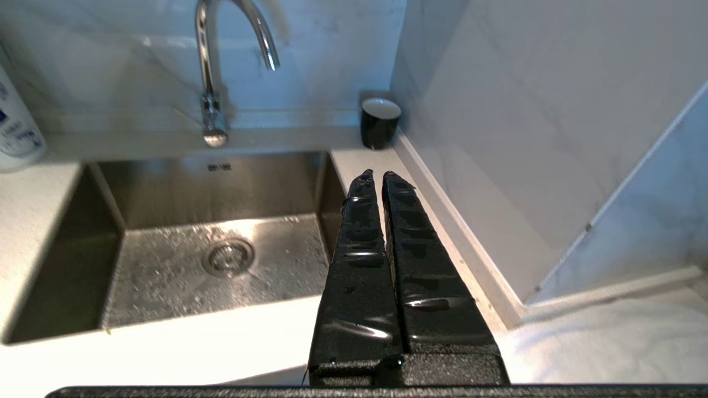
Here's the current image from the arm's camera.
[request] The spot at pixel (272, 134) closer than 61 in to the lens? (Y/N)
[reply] Y.
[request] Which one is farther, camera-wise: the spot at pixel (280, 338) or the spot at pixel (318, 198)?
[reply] spot at pixel (318, 198)
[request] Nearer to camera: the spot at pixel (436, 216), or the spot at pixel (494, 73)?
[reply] spot at pixel (494, 73)
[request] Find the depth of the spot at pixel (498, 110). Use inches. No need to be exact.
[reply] 21
